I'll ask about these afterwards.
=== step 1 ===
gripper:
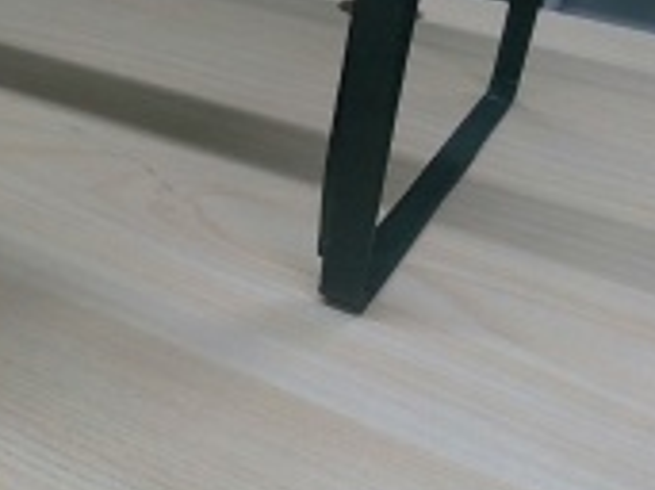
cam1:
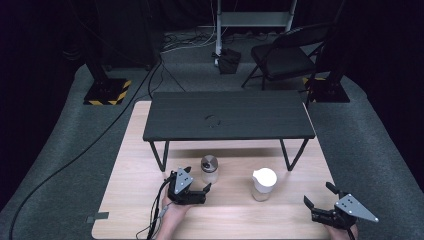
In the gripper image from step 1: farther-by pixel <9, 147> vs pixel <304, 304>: 7.9 cm
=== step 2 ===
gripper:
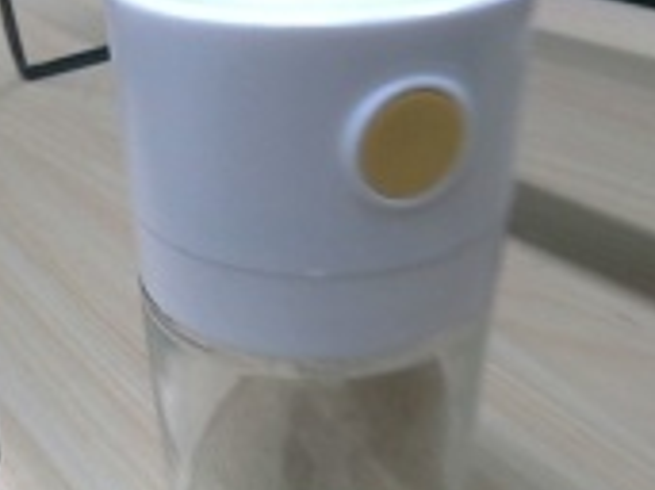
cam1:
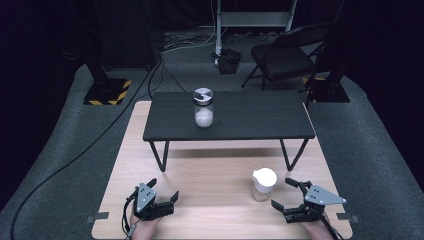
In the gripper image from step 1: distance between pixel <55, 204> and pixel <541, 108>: 29.9 cm
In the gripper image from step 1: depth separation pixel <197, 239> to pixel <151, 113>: 10.3 cm
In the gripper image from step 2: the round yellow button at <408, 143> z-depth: 15.0 cm
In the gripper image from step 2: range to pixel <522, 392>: 30.0 cm
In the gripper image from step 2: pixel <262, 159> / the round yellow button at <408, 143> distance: 2.6 cm
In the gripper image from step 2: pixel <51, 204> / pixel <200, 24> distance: 30.0 cm
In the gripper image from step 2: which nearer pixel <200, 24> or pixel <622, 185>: pixel <200, 24>
